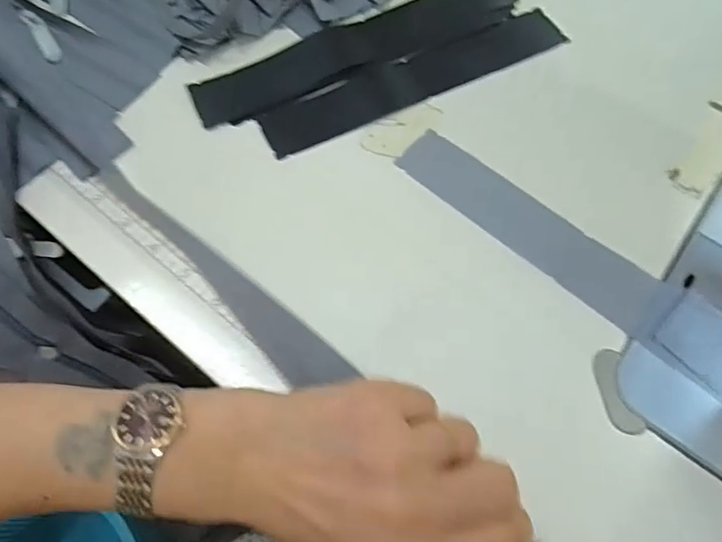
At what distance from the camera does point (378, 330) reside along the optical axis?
1.032 ft

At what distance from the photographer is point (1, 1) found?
0.336 metres

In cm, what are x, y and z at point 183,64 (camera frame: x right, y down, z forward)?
(-12.4, -14.4, 35.3)

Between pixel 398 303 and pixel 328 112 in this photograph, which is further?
pixel 328 112

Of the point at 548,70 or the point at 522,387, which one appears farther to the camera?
the point at 548,70

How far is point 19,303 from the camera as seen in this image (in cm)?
32.2

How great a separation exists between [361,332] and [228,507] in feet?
0.401

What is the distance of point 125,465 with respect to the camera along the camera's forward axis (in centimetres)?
21.9

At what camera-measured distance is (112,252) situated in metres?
0.303

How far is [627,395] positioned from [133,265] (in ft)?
0.903

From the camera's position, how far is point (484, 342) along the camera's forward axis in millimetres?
296

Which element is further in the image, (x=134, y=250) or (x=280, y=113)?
(x=280, y=113)

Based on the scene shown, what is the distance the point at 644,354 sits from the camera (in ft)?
0.977

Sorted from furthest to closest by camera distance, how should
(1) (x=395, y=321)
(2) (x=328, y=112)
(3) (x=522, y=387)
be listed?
1. (2) (x=328, y=112)
2. (1) (x=395, y=321)
3. (3) (x=522, y=387)

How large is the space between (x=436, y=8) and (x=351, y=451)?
1.042 feet

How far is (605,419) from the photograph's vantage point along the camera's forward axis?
286mm

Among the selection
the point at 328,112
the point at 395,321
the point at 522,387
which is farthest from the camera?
the point at 328,112

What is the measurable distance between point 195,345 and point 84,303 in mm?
75

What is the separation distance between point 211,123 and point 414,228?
148 mm

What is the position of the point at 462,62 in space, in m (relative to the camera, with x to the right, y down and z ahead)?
(0.070, -0.145, 0.369)

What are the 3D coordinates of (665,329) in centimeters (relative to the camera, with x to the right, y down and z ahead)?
(16.0, 2.9, 30.2)

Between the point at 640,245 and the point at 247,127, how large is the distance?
0.247m

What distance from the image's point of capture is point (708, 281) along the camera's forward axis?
0.312 metres
